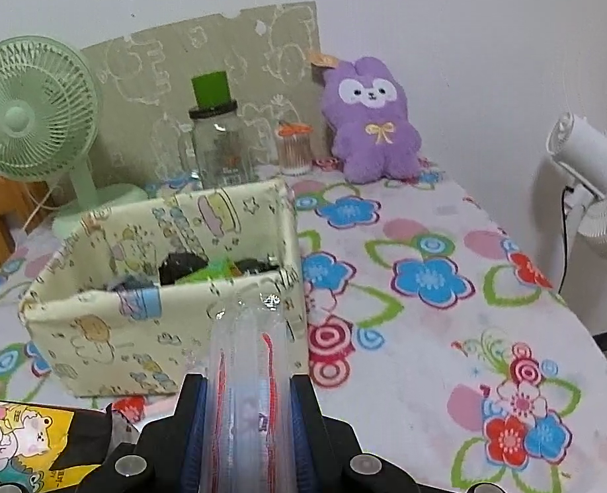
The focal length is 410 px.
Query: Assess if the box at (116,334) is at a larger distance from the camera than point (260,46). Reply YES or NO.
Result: NO
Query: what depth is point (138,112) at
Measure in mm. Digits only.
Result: 655
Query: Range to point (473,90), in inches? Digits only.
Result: 27.1
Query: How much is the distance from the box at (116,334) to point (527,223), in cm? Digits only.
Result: 87.6
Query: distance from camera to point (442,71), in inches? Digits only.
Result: 26.3
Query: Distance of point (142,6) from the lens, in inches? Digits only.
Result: 22.2
